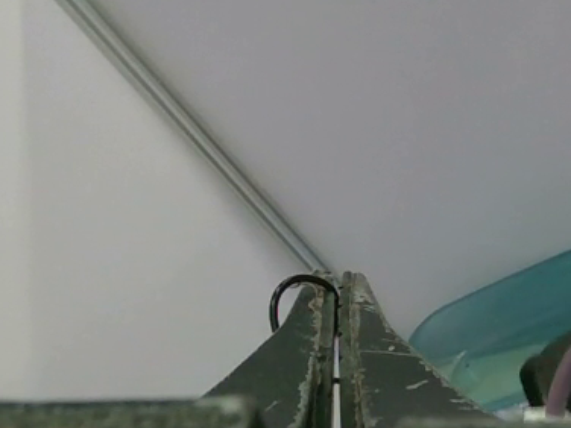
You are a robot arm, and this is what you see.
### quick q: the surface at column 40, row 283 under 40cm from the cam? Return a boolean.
false

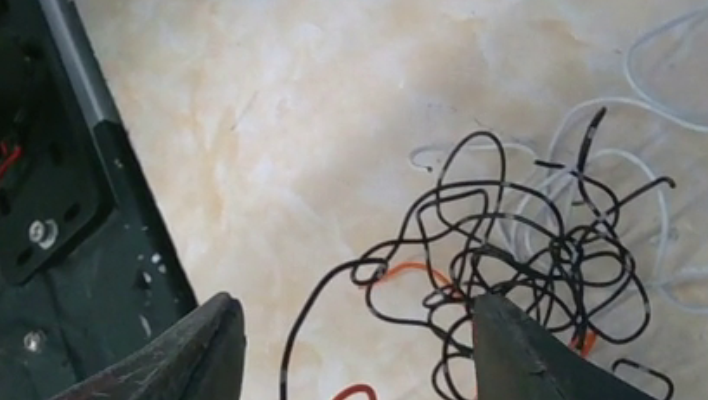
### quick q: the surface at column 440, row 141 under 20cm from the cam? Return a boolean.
false

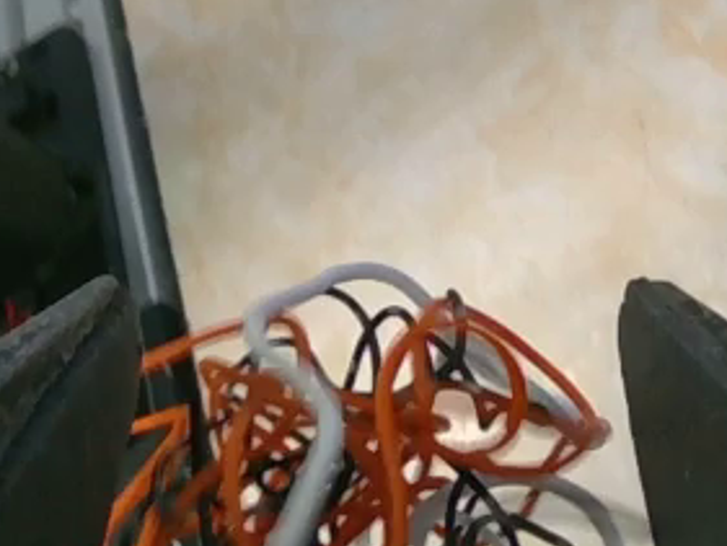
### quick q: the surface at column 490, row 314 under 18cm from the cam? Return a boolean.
false

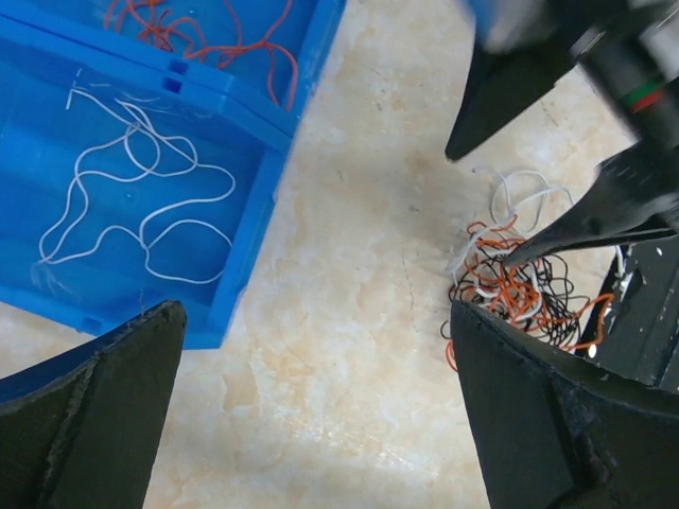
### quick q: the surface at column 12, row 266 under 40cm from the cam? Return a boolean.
true

